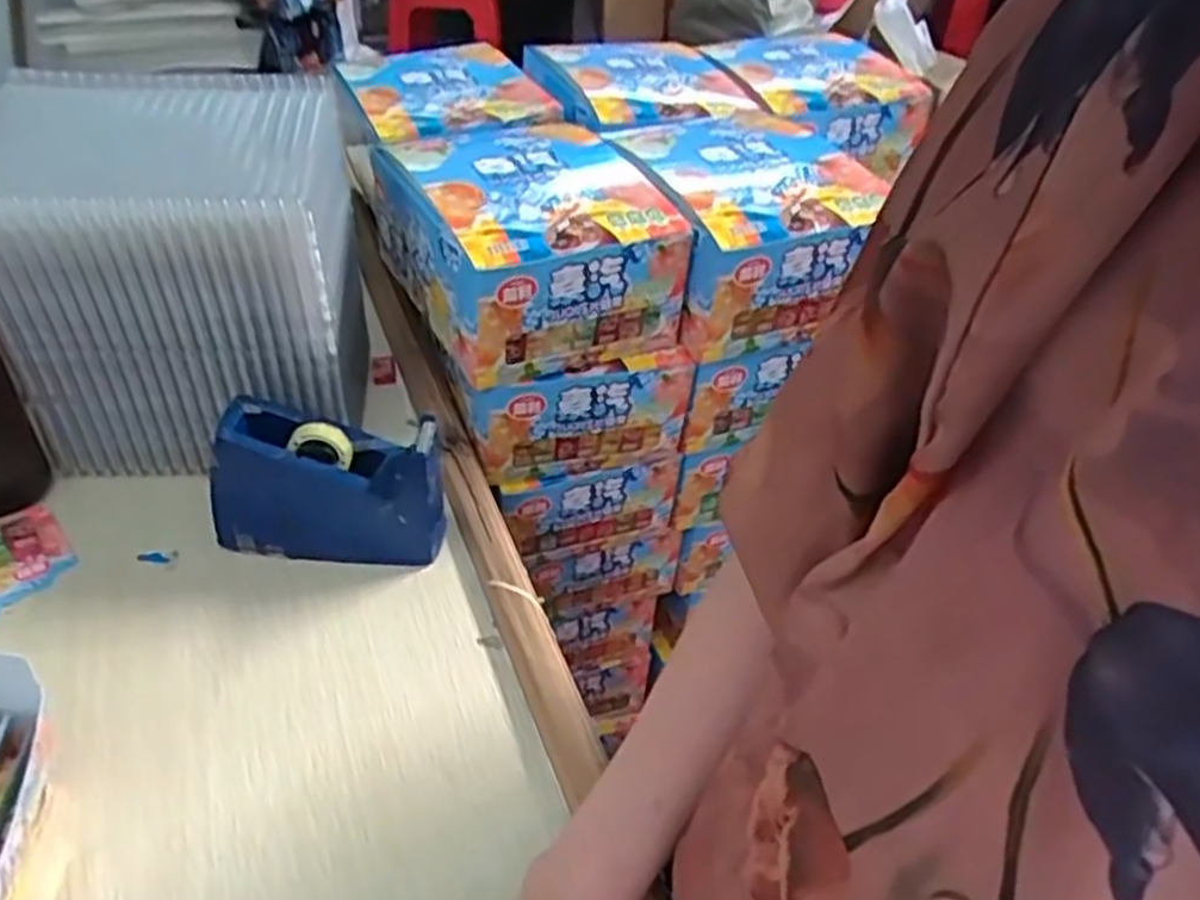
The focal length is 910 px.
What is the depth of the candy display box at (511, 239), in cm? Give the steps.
Endpoints: (378, 236), (693, 236)
Physical span ≈ 22.1 cm
Span in the image = 693 - 378 = 315 px
Distance = focal length · physical span / span in the image = 910 · 22.1 / 315 = 63.8 cm
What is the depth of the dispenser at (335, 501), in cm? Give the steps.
Endpoints: (210, 475), (444, 498)
Physical span ≈ 14.4 cm
Span in the image = √((444 - 210)² + (498 - 475)²) = 235 px
Distance = focal length · physical span / span in the image = 910 · 14.4 / 235 = 55.8 cm
